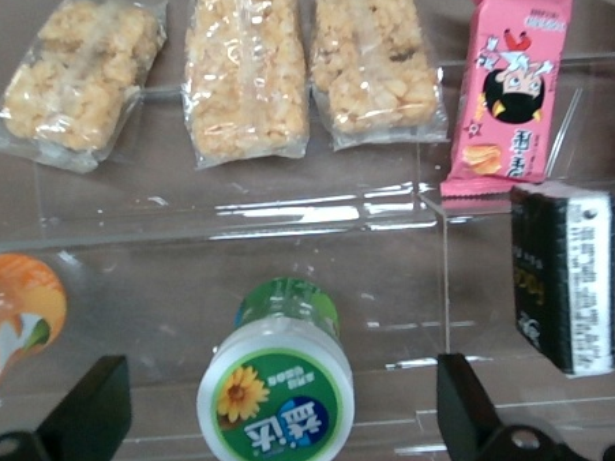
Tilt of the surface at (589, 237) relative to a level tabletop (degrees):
4
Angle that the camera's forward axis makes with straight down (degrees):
9
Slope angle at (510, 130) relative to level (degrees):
6
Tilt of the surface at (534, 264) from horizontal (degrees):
87
